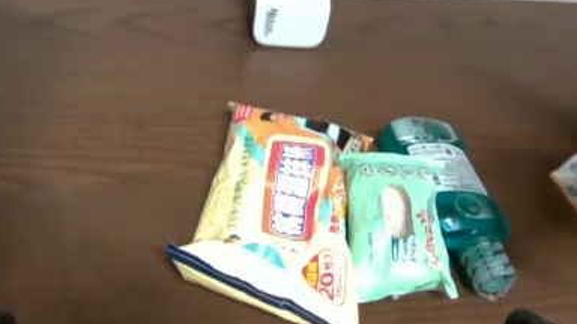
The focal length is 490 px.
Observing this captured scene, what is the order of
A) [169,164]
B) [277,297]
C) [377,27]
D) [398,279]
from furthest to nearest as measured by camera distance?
[377,27], [169,164], [398,279], [277,297]

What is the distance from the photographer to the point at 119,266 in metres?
0.337

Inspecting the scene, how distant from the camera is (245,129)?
0.402m

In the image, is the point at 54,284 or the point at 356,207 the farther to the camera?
the point at 356,207

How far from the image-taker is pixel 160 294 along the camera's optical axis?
1.077ft

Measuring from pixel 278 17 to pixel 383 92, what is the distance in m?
0.146

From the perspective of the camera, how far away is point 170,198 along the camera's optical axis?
389mm

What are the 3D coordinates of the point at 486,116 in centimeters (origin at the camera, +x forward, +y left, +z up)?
(57.2, -22.2, 5.2)

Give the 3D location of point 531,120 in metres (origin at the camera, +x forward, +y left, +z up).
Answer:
(0.586, -0.279, 0.048)

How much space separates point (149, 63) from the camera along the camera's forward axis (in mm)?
507

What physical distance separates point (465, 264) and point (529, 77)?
0.375 metres

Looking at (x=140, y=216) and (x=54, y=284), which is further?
(x=140, y=216)

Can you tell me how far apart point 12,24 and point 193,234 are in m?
0.333

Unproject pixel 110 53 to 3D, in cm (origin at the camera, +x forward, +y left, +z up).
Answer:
(50.5, 18.9, 11.6)

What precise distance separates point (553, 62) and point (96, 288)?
0.668 metres

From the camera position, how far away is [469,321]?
1.216 ft

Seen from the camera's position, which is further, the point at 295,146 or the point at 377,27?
the point at 377,27

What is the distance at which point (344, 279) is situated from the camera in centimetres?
33.1

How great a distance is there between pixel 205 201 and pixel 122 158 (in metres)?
0.083

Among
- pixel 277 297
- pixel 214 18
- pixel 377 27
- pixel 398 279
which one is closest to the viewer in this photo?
pixel 277 297

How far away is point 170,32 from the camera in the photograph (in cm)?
55.6

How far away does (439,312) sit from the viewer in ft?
1.217

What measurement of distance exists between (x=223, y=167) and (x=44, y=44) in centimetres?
26.3
